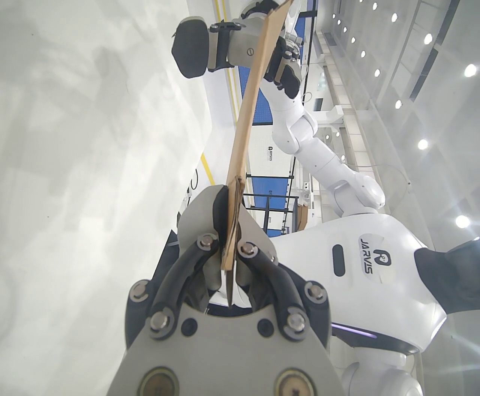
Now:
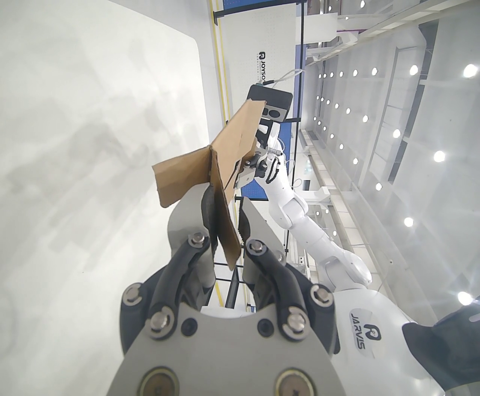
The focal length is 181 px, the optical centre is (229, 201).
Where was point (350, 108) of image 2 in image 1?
[377, 3]
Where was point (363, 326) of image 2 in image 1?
[372, 251]
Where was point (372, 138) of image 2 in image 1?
[400, 43]
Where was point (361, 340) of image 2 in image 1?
[369, 265]
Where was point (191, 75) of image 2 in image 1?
out of view
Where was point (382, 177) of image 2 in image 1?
[404, 93]
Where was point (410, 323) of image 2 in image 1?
[423, 248]
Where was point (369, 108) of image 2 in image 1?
[400, 4]
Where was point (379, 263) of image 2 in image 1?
[383, 186]
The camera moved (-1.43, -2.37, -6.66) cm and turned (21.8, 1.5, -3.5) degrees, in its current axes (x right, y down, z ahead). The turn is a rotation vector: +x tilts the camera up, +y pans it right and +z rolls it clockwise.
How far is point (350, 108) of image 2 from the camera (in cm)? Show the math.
Same point in image 1: (377, 3)
Lens distortion: too large to triangulate
Depth ~ 527.3 cm
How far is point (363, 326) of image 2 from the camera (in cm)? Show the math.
Same point in image 1: (372, 251)
Lens distortion: too large to triangulate
Depth ~ 35.3 cm
